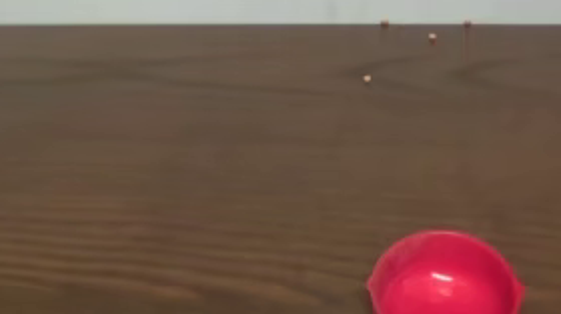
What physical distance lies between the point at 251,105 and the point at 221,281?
0.600 ft

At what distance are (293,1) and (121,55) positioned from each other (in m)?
0.16

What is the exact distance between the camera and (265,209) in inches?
15.11

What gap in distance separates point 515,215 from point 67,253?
0.819ft

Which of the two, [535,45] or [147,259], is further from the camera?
[535,45]

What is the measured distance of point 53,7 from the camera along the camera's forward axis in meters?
0.64

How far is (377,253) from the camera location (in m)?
0.35

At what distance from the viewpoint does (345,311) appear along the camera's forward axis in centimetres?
31.4

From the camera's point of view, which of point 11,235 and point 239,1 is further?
point 239,1

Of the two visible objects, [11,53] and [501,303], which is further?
[11,53]

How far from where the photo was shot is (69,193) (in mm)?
409

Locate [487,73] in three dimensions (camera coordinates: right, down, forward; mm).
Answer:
(165, -67, 507)

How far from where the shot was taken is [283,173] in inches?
16.22

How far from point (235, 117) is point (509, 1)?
27.9 centimetres

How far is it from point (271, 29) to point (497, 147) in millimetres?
264

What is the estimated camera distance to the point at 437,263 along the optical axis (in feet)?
1.01

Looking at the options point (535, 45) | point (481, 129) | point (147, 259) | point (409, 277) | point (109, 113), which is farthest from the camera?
point (535, 45)

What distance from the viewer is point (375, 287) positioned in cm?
29.3

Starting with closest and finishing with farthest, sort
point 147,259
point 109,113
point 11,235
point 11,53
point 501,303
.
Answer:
point 501,303, point 147,259, point 11,235, point 109,113, point 11,53

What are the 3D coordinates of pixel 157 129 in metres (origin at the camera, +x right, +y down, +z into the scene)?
(-0.087, -0.020, 0.468)

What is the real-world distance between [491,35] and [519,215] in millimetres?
251

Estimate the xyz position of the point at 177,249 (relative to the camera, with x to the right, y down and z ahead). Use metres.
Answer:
(-0.055, 0.050, 0.359)

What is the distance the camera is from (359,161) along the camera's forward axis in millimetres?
417
